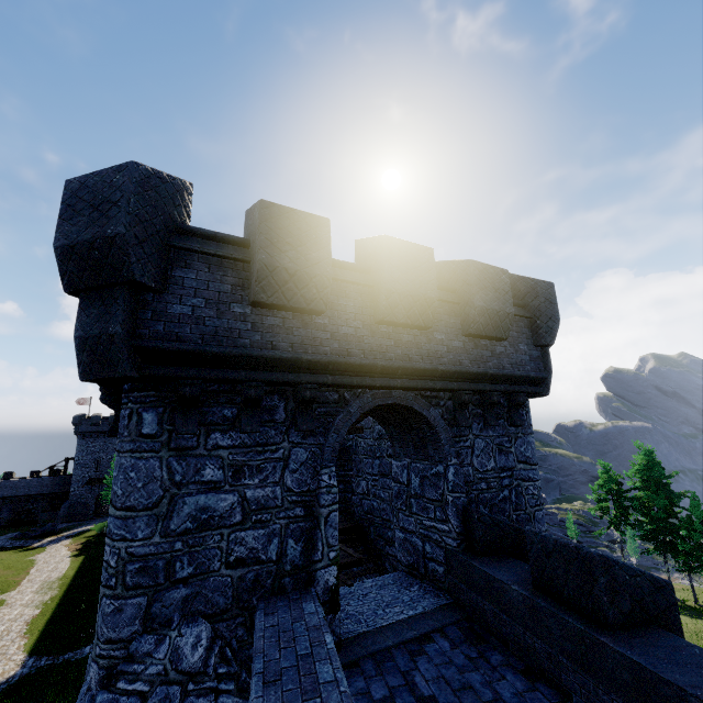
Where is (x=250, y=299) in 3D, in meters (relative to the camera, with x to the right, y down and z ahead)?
(-1.69, -0.88, 5.93)

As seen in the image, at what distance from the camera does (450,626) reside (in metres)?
6.56

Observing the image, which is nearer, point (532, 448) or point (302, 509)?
point (302, 509)

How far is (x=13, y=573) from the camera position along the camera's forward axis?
34.0 m

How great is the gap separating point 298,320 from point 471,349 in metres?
4.45

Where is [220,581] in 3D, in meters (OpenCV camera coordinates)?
(-2.03, 3.57, 5.45)

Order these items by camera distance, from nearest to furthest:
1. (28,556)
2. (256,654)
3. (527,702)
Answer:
(256,654) → (527,702) → (28,556)

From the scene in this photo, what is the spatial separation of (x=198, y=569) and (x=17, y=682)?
25911 mm

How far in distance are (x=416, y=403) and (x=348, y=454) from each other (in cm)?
822

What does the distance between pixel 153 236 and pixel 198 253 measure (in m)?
0.69

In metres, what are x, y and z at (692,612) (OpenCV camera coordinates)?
(26.59, 20.34, 27.41)

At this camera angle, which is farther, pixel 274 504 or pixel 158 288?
pixel 274 504

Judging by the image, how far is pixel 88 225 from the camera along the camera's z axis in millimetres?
5078

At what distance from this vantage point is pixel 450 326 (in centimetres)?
836

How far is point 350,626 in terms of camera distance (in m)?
6.54

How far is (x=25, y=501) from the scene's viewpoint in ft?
192

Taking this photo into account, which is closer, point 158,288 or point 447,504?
point 158,288

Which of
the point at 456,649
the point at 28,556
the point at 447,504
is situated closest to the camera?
the point at 456,649

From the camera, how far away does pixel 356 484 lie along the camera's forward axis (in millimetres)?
14523

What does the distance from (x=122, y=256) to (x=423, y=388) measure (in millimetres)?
5931

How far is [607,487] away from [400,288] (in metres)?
41.1

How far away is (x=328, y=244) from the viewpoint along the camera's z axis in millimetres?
6527

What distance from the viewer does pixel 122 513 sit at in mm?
5117
